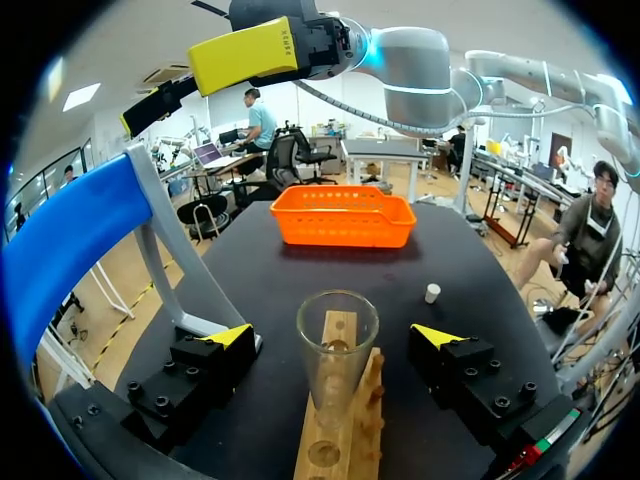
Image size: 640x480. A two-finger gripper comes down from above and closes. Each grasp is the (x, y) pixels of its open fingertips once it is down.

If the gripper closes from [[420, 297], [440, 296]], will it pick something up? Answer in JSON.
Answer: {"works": true}

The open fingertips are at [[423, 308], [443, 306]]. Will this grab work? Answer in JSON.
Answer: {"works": false, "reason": "slips"}

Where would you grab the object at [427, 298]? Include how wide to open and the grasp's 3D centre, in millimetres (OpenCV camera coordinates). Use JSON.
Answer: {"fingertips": [[418, 293], [442, 302]], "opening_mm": 42, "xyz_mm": [161, 78, 308]}

